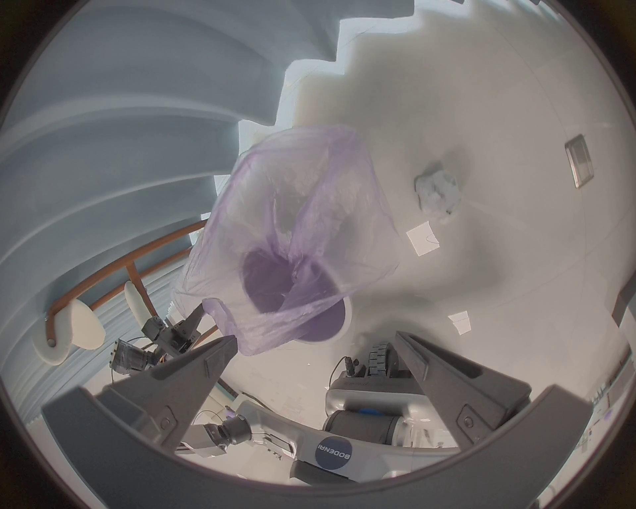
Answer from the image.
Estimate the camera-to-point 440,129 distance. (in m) 0.264
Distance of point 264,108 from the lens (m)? 0.311
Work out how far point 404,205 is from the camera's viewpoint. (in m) 0.365
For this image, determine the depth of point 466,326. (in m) 0.398
